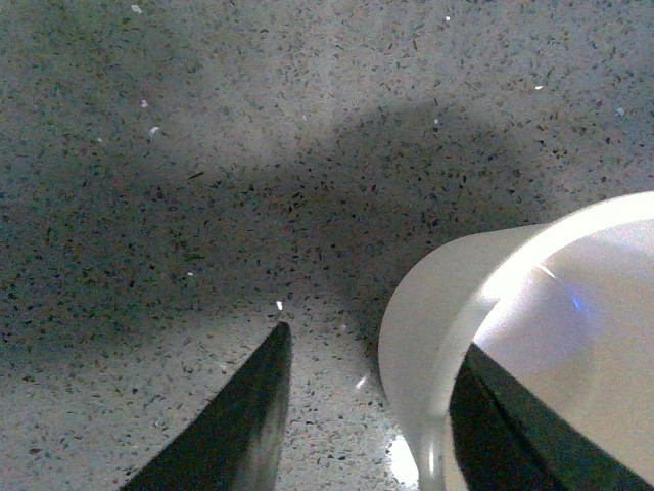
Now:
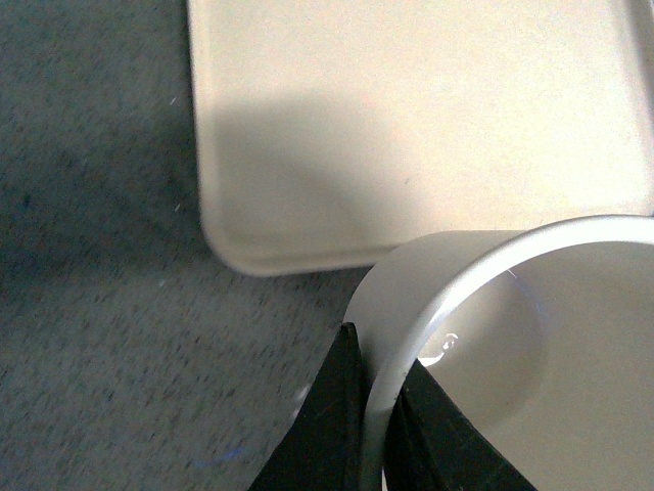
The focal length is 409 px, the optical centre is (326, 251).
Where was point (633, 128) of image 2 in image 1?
out of view
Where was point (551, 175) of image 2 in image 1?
out of view
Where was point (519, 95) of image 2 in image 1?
out of view
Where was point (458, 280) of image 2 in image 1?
moved
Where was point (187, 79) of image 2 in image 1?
out of view
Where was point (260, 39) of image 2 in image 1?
out of view
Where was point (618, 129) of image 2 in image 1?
out of view
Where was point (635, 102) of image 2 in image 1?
out of view
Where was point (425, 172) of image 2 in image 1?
out of view
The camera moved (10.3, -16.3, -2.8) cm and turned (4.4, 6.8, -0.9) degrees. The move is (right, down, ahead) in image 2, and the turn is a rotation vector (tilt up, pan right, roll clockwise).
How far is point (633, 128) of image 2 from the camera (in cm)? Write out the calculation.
In image 1: out of view, so can't triangulate
Depth by eye: about 25.4 cm
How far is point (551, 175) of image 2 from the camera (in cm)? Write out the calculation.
In image 1: out of view, so can't triangulate
Depth by eye: about 23.8 cm
